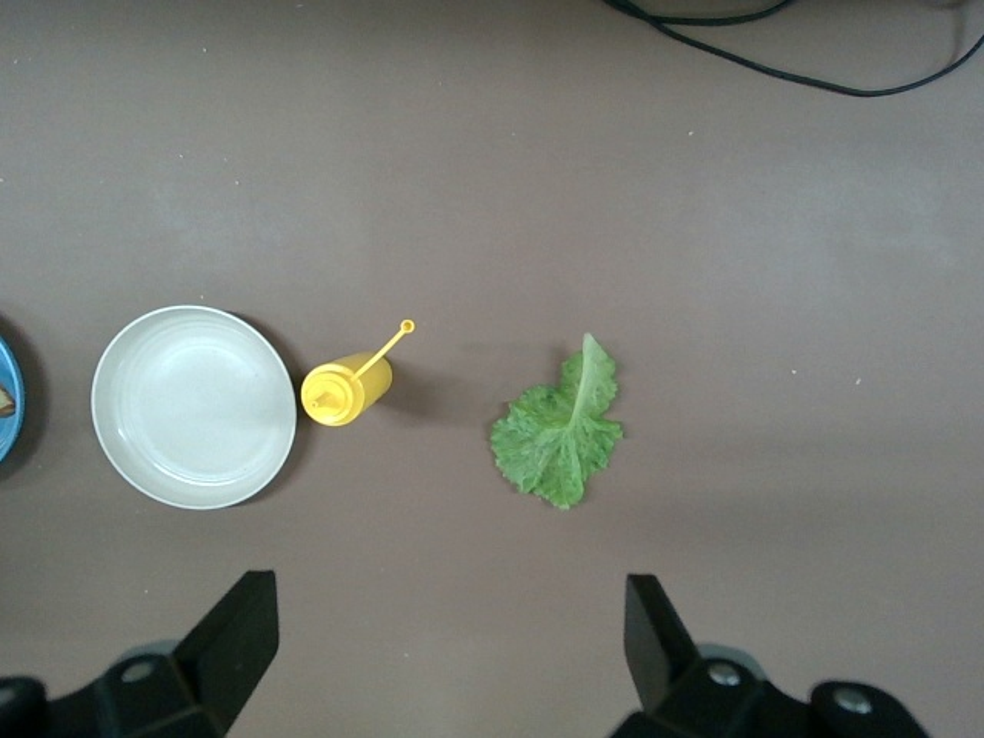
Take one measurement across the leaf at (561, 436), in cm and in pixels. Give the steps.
True size ≈ 13.7 cm
Opposite edges: (512, 482), (617, 386)
Size in the image = √((617 − 512)² + (482 − 386)²) = 142 px
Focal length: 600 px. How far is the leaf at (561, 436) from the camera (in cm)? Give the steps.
Depth = focal length × true size / size in the image = 600 × 13.7 / 142 = 57.9 cm
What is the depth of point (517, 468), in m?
0.581
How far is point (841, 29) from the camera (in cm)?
54.3
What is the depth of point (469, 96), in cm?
55.3
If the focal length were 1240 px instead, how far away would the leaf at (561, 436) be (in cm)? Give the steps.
Depth = focal length × true size / size in the image = 1240 × 13.7 / 142 = 119.6 cm
